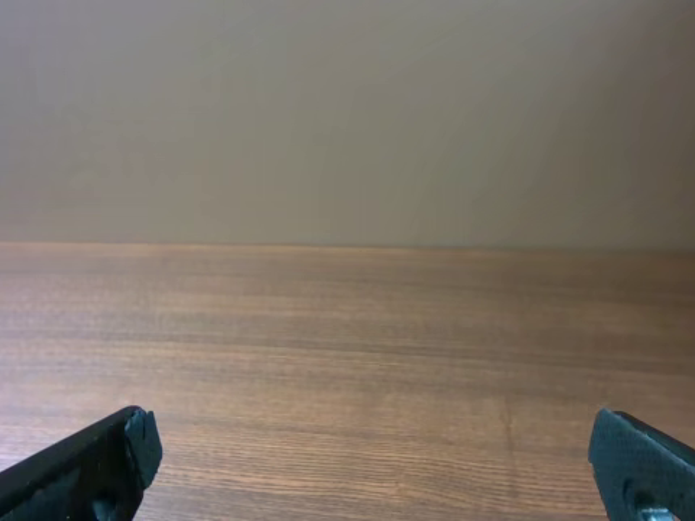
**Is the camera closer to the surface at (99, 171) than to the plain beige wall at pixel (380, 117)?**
no

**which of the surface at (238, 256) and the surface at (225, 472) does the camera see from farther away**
the surface at (238, 256)

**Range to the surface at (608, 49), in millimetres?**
482 millimeters

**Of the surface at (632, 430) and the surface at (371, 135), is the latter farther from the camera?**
yes

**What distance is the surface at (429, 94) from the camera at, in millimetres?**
531 millimeters

